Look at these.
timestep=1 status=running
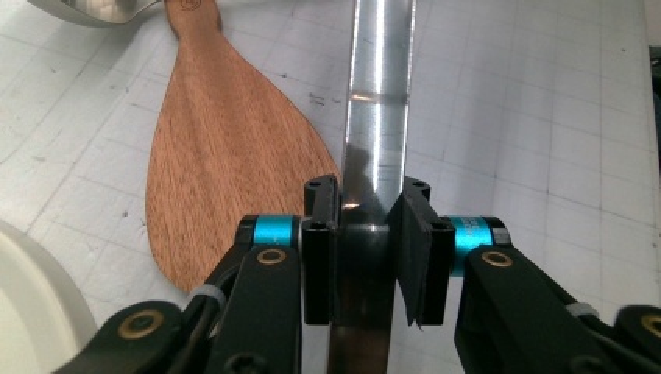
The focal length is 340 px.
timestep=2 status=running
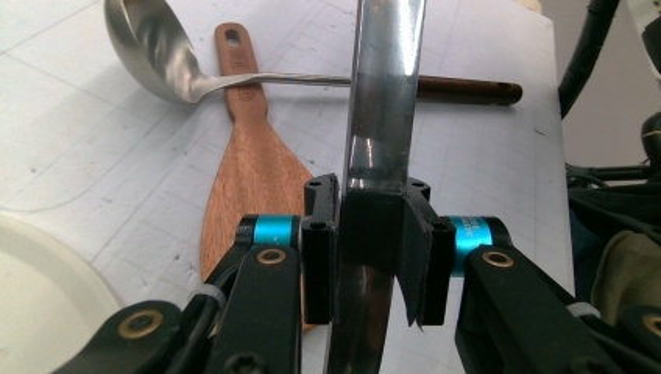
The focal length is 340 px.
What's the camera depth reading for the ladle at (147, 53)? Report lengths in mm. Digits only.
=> 162
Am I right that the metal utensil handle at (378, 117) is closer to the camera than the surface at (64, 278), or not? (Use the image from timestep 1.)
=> yes
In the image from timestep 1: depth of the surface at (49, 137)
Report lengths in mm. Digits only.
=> 146
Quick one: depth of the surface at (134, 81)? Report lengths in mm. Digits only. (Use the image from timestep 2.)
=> 211
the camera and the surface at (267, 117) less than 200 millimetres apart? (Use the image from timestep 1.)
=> yes
